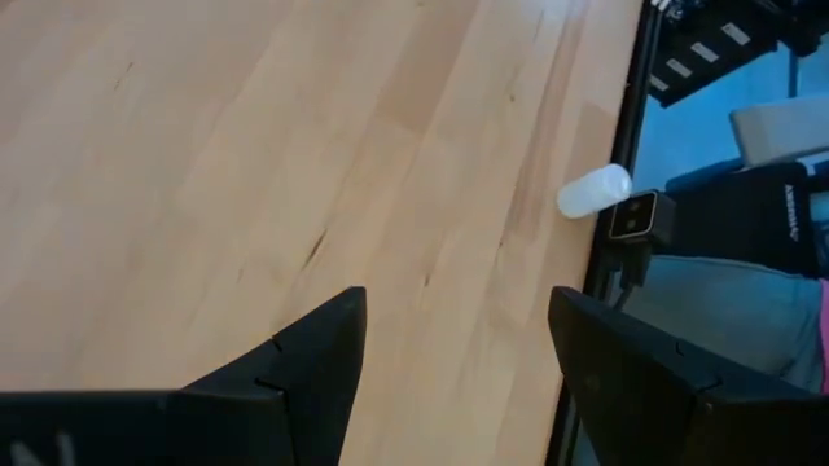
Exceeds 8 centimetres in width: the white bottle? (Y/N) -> N
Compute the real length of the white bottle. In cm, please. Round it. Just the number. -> 6
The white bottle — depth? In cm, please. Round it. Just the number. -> 35
